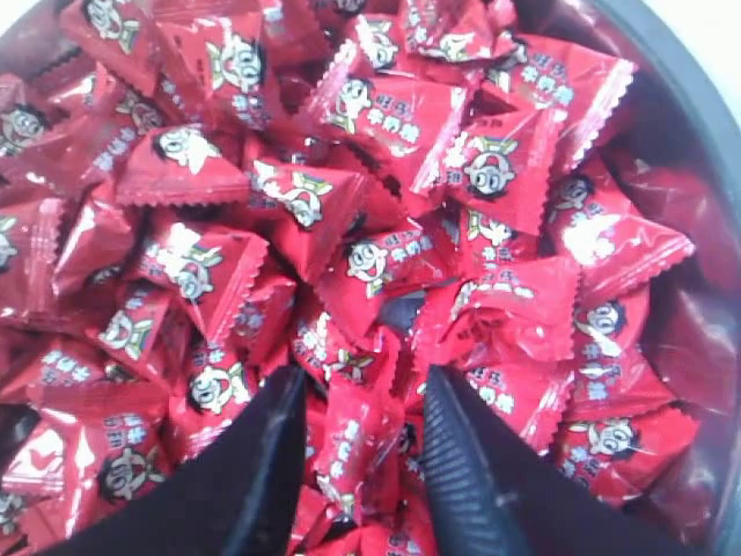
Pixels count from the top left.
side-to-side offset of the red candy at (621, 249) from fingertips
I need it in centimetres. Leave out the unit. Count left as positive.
-6

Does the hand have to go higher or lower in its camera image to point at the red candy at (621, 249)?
up

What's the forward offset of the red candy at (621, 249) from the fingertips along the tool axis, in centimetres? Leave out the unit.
3

